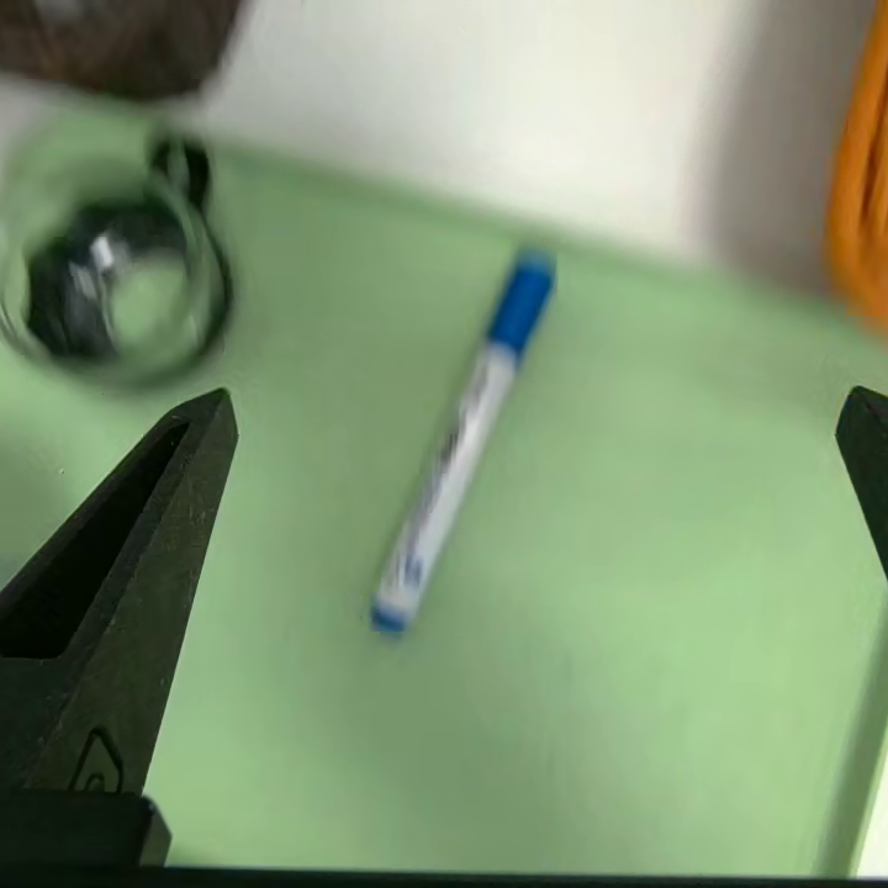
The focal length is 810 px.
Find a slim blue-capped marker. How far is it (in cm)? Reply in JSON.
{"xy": [459, 445], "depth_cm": 29.6}
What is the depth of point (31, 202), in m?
0.290
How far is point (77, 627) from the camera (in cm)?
8.9
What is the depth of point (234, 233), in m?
0.335
